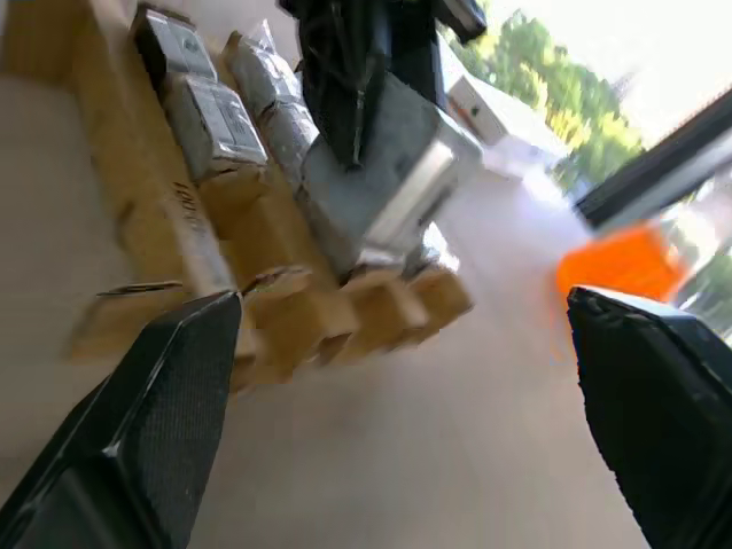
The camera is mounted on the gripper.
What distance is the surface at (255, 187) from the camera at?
17.2 cm.
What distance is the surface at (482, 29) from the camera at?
15.0 cm.
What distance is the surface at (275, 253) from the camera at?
16.6 cm.
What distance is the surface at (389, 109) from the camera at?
14.0 cm.
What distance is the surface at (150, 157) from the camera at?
15.5 cm.
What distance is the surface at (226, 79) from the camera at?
22.7 cm.
